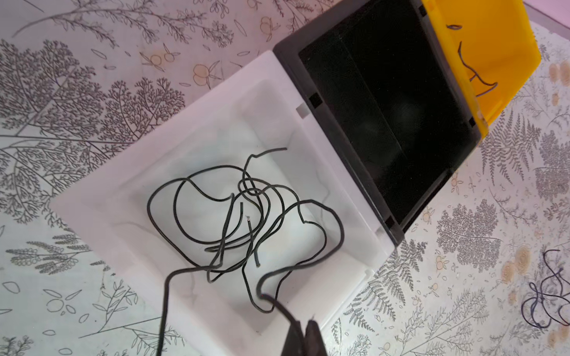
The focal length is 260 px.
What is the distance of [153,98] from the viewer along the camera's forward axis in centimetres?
19.5

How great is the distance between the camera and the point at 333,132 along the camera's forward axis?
155 millimetres

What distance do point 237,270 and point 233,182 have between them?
67 mm

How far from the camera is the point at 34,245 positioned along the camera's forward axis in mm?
172

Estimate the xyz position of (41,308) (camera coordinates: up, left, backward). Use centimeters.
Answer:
(-7.7, 15.2, -17.2)

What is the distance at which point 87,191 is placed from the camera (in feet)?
0.379

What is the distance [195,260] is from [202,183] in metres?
0.054

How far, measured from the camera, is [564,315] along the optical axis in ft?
1.316

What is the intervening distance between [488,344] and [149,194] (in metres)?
0.449

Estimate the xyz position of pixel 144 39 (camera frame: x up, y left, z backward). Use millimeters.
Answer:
(91, 98, -193)

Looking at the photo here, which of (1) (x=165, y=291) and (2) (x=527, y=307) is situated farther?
(2) (x=527, y=307)

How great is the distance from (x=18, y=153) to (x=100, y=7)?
0.101 meters

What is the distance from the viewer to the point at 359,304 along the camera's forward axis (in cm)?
25.5

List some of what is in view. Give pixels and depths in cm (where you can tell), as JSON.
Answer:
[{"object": "white bin", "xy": [106, 200], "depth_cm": 12.1}, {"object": "cables", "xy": [245, 220]}]

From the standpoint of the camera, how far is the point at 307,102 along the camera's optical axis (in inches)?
5.89

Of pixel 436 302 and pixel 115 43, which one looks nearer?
pixel 115 43

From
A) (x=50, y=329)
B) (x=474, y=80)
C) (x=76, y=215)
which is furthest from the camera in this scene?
(x=474, y=80)

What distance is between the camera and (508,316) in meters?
0.344
